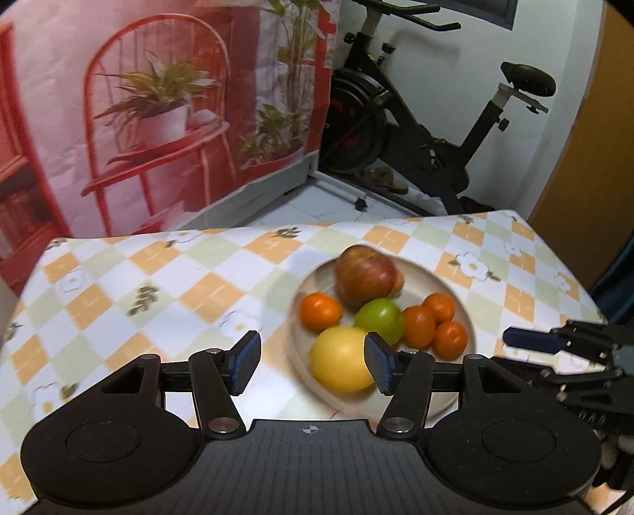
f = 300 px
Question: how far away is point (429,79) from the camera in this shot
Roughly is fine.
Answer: 107 cm

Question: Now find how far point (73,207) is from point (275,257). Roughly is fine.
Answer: 51 cm

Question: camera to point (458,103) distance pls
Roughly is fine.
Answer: 106 cm

